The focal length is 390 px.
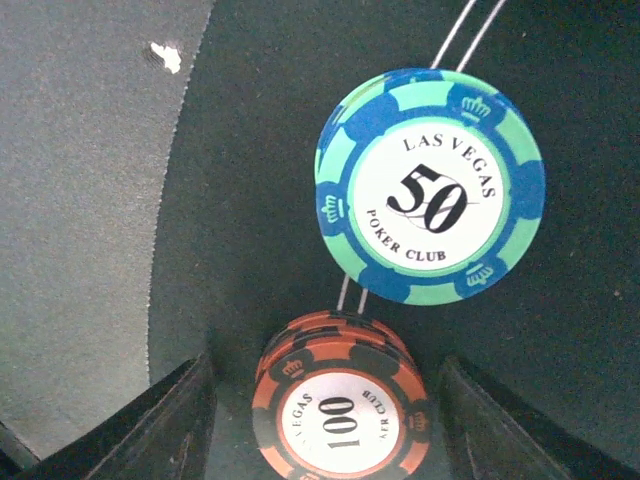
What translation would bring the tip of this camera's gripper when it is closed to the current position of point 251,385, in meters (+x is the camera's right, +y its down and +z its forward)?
(-0.019, 0.004, 0.004)

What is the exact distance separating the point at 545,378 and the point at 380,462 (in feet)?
0.144

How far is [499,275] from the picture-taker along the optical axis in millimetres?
71

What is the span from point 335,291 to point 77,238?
66 millimetres

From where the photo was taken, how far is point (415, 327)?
9.2cm

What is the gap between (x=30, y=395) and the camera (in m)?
0.109

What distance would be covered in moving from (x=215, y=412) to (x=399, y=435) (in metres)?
0.048

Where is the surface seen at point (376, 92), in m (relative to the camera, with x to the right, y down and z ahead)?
(0.010, -0.026, 0.067)

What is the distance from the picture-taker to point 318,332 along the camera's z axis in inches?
3.39

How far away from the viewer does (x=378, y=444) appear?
0.278 ft

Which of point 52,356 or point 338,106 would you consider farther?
point 52,356

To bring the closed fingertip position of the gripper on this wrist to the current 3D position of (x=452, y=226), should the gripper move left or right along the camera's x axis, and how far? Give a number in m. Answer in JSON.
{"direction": "right", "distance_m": 0.021}

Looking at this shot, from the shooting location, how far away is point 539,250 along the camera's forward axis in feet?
0.280

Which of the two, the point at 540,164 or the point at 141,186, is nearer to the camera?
the point at 540,164

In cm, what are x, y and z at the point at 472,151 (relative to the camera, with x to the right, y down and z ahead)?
(2.7, -1.5, 6.6)

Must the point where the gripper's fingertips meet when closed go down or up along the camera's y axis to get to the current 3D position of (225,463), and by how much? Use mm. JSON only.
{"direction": "down", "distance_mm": 28}

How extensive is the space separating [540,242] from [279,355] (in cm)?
6.2

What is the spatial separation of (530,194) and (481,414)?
0.042 metres

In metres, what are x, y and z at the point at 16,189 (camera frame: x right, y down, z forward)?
(-0.074, -0.013, 0.096)

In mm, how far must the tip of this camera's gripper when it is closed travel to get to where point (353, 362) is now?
17

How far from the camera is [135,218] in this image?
9.4cm

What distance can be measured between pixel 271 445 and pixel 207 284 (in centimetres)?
4.0

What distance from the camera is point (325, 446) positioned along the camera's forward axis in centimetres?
8.6

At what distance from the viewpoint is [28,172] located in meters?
0.094

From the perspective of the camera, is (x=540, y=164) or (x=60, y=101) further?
(x=60, y=101)
